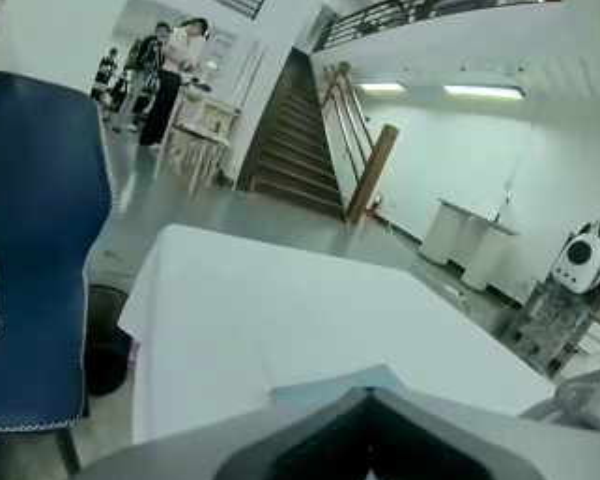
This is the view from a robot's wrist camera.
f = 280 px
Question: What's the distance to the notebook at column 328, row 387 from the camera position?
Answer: Maybe 0.25 meters.

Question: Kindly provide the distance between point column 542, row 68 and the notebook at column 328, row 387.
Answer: 3.67 meters

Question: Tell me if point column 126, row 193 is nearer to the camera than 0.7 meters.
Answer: no

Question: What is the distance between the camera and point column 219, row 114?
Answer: Roughly 2.82 meters from the viewpoint.

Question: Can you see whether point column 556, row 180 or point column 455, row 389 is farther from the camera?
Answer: Point column 556, row 180 is the more distant one.

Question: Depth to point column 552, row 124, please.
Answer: I'd estimate 2.26 meters.

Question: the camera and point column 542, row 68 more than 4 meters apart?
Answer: no

